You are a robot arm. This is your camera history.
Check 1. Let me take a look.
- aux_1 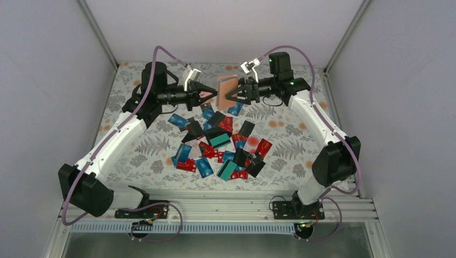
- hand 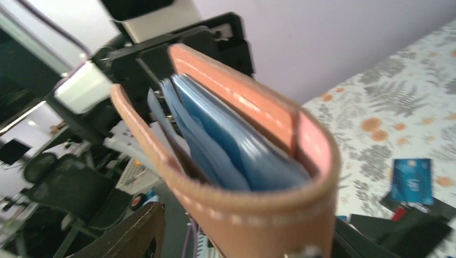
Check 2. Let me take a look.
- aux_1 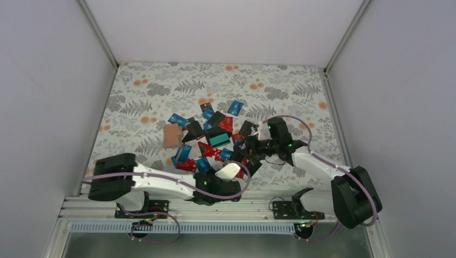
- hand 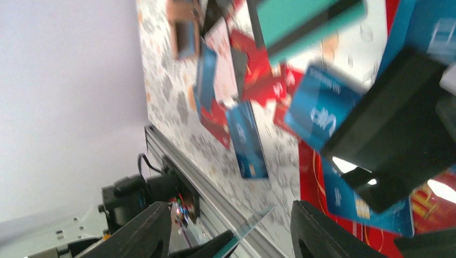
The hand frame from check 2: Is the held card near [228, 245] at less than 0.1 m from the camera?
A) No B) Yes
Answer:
A
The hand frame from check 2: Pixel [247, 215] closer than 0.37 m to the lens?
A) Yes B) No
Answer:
A
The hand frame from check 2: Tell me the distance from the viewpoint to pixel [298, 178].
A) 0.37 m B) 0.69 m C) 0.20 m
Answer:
C
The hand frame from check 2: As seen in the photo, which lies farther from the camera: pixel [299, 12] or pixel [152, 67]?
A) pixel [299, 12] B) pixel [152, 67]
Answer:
B
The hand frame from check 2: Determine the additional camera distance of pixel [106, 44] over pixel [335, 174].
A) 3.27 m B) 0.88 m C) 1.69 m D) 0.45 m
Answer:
D
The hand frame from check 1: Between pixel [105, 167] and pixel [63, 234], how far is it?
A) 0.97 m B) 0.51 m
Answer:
A
